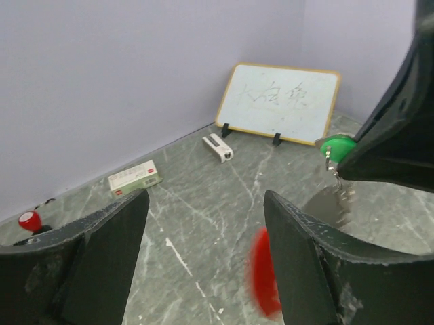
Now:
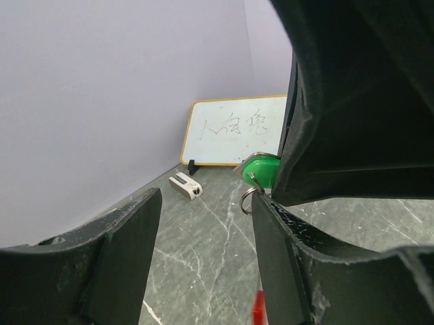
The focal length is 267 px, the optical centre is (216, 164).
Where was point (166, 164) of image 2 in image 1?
[201, 122]
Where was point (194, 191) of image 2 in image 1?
[226, 155]
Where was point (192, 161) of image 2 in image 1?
[226, 125]
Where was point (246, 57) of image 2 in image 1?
[298, 21]
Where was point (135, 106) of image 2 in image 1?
[180, 62]
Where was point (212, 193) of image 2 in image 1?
[242, 159]
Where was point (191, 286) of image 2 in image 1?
[215, 242]
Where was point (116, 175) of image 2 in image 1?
[153, 127]
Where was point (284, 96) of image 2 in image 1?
[330, 73]
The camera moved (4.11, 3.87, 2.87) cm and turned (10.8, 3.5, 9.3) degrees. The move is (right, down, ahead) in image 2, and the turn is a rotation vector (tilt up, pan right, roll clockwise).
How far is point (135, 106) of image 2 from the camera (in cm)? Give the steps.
Same point in image 1: (180, 62)
Lens distortion: small
Without the rotation = (180, 62) rotated by (-10.8, -3.5, -9.3) degrees = (154, 123)
Shift in x = 154 - 135 = 19 px
Pixels from centre = 154 - 216 = -62 px
Depth = (focal length * move right - pixels from centre * move ahead) / shift = (267 * 4.11 - (-62) * 2.87) / 19 = (1097.37 - (-177.94)) / 19 = 1275.31 / 19 = 67.1 cm
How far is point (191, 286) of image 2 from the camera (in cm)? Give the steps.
Same point in image 1: (215, 242)
Lens distortion: small
Without the rotation = (215, 242) rotated by (-10.8, -3.5, -9.3) degrees = (216, 301)
Shift in x = 216 - 191 = 25 px
Pixels from centre = 216 - 216 = 0 px
Depth = (focal length * move right - pixels from centre * move ahead) / shift = (267 * 4.11 - 0 * 2.87) / 25 = (1097.37 - 0) / 25 = 1097.37 / 25 = 43.9 cm
